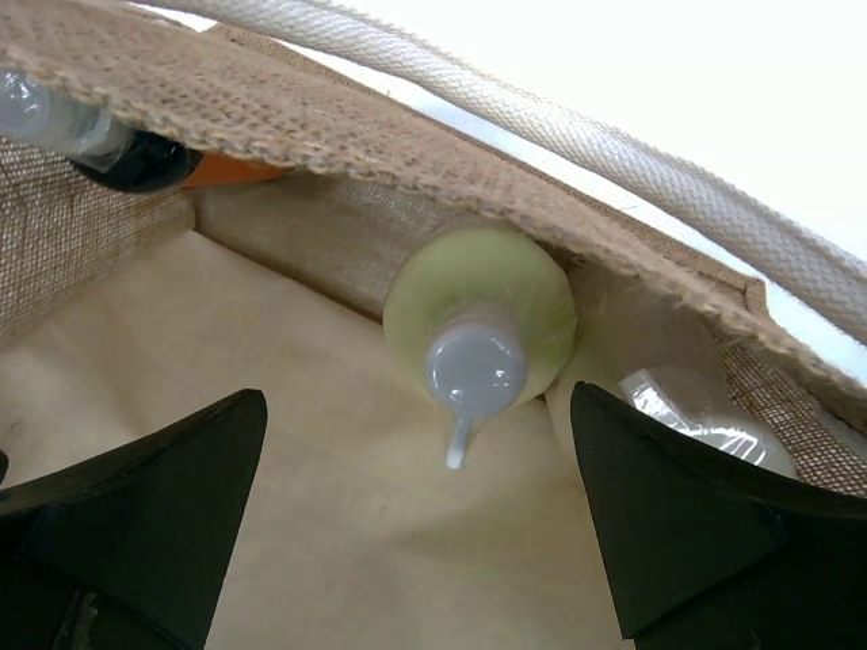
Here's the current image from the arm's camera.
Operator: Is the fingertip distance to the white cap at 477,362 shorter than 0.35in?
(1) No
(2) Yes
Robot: 1
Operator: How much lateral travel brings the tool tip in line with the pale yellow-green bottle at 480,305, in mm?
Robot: Right 20mm
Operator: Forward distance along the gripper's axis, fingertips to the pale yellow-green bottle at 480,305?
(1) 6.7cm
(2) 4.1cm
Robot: 2
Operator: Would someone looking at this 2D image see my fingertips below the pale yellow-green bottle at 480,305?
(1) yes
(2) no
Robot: 1
